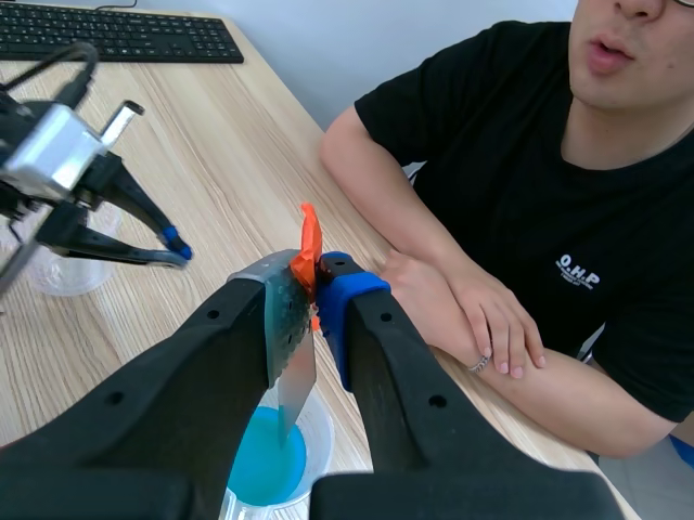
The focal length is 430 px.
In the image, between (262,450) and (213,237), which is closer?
(262,450)

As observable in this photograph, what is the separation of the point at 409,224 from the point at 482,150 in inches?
5.40

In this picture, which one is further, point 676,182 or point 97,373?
point 676,182

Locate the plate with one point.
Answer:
[291, 351]

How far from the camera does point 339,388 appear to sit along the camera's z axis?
1.437 ft

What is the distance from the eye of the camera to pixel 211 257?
48.3 cm

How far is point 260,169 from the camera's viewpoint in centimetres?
59.6

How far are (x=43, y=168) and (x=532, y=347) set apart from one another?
0.459 m

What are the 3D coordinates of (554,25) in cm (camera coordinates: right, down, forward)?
(24.2, -28.0, 50.5)

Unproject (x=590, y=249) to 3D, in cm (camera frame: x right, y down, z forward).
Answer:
(29.1, -1.0, 51.8)

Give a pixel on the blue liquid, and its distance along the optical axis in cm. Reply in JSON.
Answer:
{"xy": [262, 465], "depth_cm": 35.7}

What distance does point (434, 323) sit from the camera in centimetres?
47.4

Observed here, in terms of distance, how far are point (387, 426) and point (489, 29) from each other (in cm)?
58.4

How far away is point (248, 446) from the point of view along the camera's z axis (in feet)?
1.184

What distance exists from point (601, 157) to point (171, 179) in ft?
1.686

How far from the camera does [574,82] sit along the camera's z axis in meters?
0.412

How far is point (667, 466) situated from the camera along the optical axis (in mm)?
1385

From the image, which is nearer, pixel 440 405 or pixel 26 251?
pixel 440 405

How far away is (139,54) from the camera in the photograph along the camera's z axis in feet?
2.104
